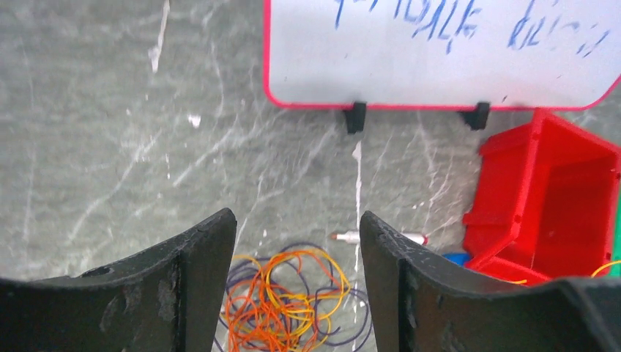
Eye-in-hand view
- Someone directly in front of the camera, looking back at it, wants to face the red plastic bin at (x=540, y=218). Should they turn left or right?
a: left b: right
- a: left
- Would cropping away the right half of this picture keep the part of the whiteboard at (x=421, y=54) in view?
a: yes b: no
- b: no
